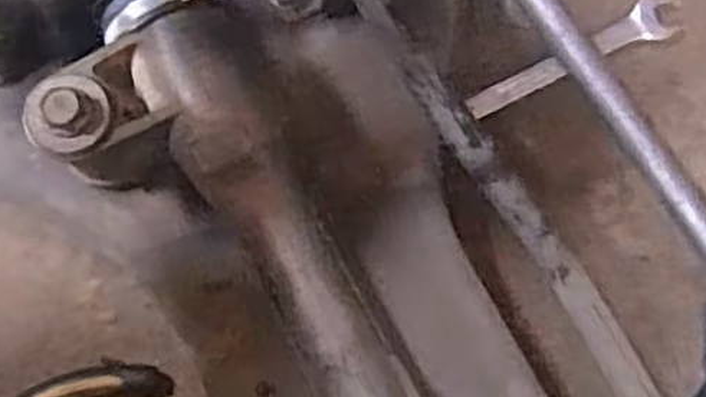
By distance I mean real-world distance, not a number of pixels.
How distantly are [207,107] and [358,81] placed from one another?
3.34 inches

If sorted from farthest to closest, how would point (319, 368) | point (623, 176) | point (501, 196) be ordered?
point (623, 176) → point (501, 196) → point (319, 368)

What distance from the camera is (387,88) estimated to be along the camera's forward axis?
1.500ft

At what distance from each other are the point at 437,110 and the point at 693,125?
0.610ft

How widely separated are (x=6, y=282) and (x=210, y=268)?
0.135 metres

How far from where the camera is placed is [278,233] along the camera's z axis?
1.330ft

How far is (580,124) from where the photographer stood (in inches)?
20.52

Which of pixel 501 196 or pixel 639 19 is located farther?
pixel 639 19

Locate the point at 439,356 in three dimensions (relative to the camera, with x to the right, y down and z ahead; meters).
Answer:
(0.042, 0.076, 0.446)

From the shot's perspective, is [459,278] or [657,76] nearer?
[459,278]

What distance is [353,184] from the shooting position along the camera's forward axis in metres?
0.465

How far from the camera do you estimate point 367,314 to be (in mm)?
410

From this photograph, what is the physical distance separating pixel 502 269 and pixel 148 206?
0.191 meters

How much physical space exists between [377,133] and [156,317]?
16.4cm

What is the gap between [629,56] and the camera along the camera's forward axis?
53.8 cm

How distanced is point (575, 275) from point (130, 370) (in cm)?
23.8

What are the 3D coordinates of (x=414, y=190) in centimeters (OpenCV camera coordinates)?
(3.1, -0.4, 46.1)

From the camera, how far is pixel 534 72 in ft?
1.732

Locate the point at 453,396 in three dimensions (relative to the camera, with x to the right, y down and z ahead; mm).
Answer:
(48, 94, 441)

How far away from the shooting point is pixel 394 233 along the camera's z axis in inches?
18.17

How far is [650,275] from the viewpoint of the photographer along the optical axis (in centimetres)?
51.2

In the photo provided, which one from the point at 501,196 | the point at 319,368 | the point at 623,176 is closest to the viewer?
the point at 319,368

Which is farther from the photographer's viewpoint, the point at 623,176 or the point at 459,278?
the point at 623,176
